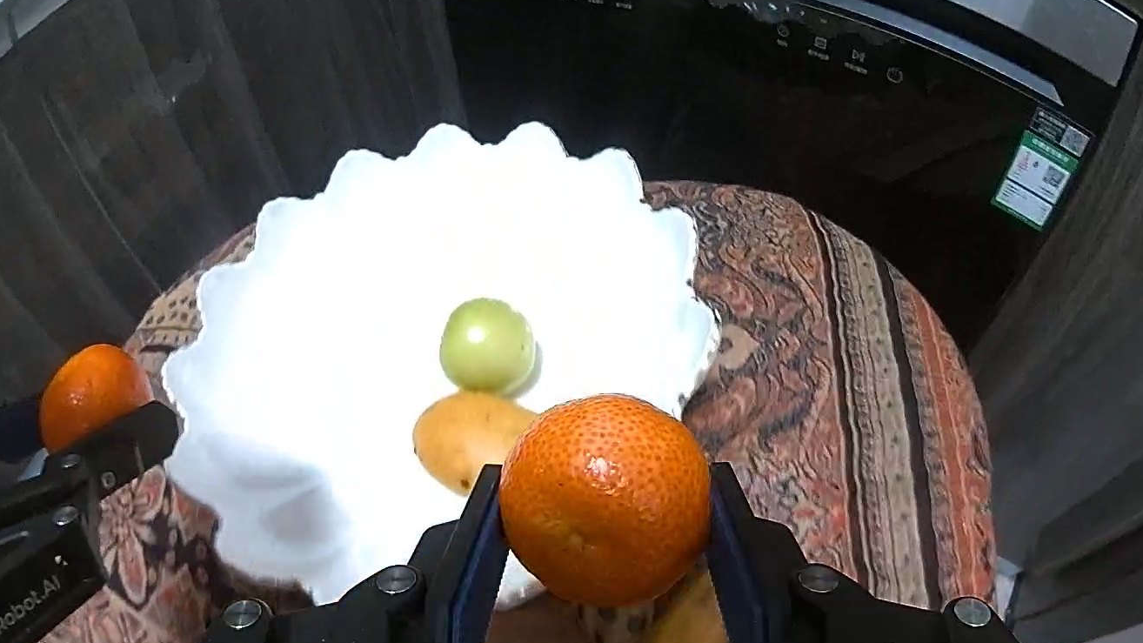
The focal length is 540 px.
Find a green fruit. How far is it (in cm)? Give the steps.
Position in the image: (488, 339)
Edges: (441, 340), (535, 350)
Apparent span = √((535 − 441)² + (350 − 340)²) = 95 px
Actual span ≈ 4.5 cm
Distance = focal length × actual span / apparent span = 540 × 4.5 / 95 = 25.6 cm
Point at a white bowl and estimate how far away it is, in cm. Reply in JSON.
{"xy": [309, 375], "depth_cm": 27.9}
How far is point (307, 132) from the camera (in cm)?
46.8
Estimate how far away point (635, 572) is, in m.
0.093
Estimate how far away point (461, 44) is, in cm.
50.8
